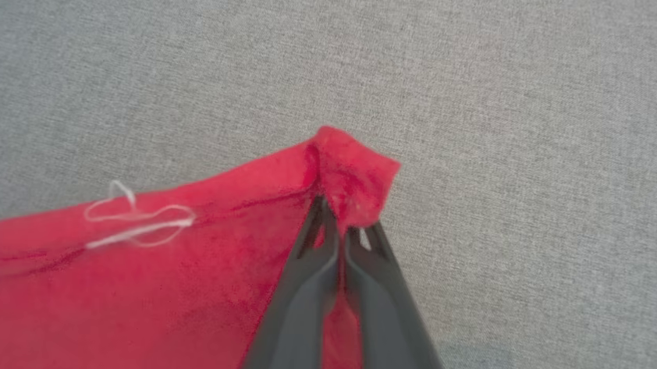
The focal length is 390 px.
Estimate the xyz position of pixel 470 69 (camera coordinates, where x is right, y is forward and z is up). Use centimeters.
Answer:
(7.5, 19.9, 6.1)

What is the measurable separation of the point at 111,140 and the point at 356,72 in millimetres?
130

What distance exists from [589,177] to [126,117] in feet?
0.77

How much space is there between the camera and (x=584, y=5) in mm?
210

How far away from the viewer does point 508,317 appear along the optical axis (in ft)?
0.59

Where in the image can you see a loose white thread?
(164, 225)

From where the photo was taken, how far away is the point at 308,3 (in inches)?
8.14

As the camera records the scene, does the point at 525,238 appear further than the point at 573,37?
No

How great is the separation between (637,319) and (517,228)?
6.9 centimetres

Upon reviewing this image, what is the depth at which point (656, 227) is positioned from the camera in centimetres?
18.5

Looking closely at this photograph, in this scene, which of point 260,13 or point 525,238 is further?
point 260,13

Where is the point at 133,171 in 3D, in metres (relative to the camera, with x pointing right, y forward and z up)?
(-0.097, 0.189, 0.006)

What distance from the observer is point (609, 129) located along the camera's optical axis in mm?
193

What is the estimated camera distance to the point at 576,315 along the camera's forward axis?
0.18 metres

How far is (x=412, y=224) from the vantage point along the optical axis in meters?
0.18

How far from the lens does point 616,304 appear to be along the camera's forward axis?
0.18 meters

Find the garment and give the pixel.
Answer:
[62, 321]

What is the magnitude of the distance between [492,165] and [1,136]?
25.3cm
